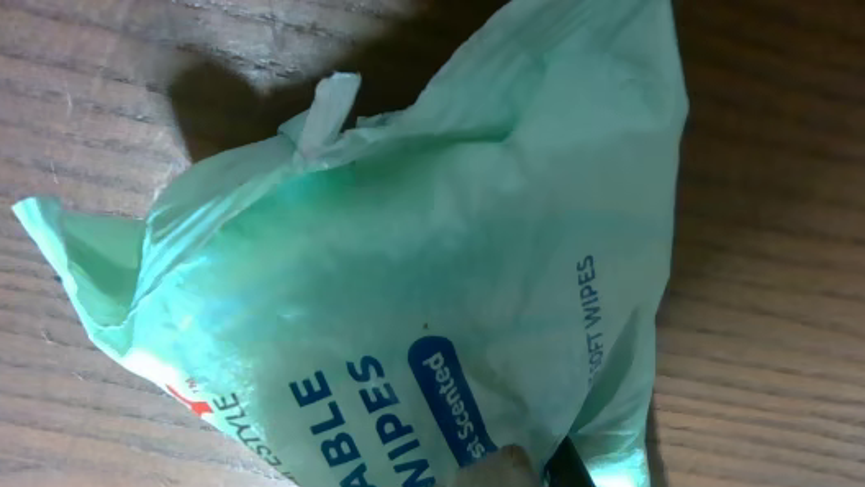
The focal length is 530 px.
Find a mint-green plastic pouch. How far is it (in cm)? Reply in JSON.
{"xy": [379, 287], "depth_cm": 6.6}
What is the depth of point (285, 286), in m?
0.064
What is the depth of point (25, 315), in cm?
9.4
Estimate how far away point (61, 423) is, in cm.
11.0
